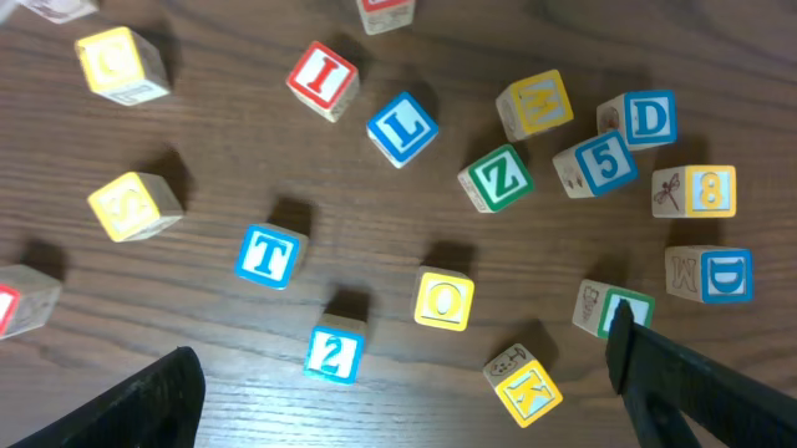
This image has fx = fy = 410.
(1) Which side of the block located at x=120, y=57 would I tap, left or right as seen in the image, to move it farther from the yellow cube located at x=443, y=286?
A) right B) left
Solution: A
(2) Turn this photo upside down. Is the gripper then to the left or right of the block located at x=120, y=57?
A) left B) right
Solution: A
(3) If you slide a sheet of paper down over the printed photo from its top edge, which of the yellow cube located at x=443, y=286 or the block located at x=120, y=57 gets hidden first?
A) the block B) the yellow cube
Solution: A
